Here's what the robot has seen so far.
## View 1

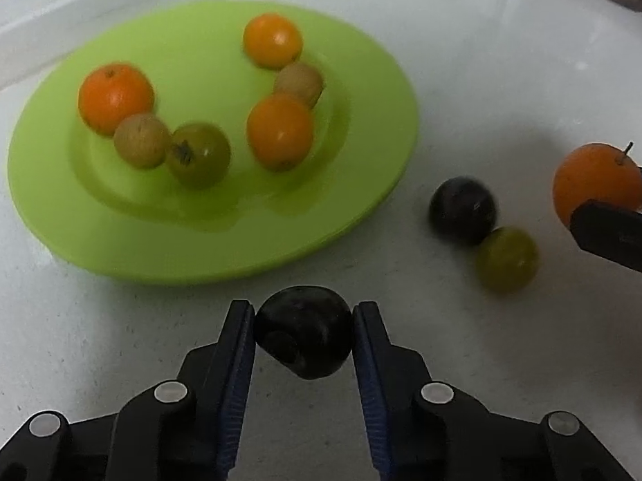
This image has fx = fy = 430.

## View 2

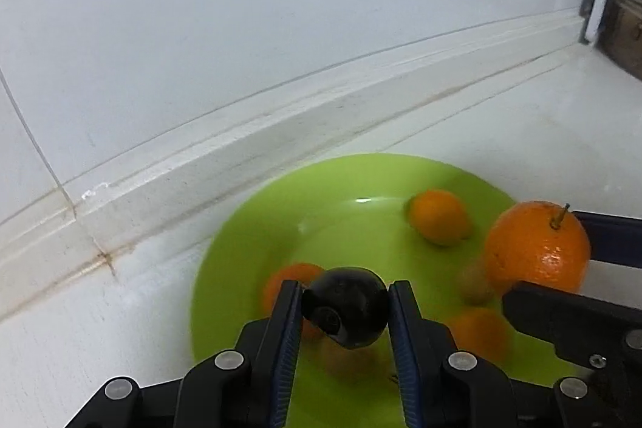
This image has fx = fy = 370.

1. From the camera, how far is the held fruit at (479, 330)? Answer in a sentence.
From the viewpoint of this photo, the held fruit at (479, 330) is 15.9 centimetres away.
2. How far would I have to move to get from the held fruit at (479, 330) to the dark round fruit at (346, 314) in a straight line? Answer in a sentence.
The distance separating the held fruit at (479, 330) and the dark round fruit at (346, 314) is roughly 8.7 centimetres.
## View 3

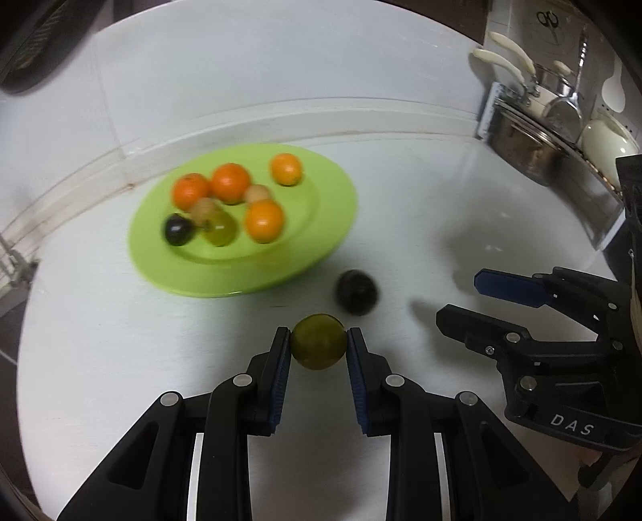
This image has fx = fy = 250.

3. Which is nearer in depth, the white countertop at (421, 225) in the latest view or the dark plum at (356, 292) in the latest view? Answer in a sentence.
For the white countertop at (421, 225) in the latest view versus the dark plum at (356, 292) in the latest view, closer to the camera is the dark plum.
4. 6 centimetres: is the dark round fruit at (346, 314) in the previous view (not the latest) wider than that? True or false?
False.
